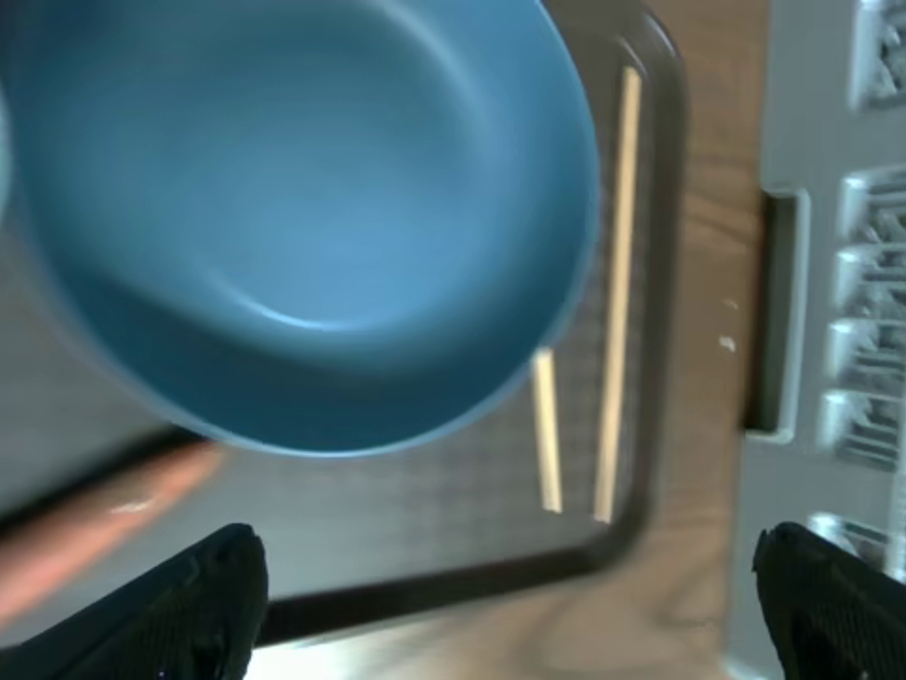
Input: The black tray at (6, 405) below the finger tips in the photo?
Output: no
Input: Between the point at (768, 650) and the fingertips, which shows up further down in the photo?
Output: the point at (768, 650)
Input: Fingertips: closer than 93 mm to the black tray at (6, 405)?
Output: no
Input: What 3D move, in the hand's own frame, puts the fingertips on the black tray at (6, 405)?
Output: left: 170 mm / down: 38 mm / forward: 104 mm
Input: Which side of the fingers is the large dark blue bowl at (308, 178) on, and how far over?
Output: left: 80 mm
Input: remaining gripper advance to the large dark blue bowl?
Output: about 180 mm
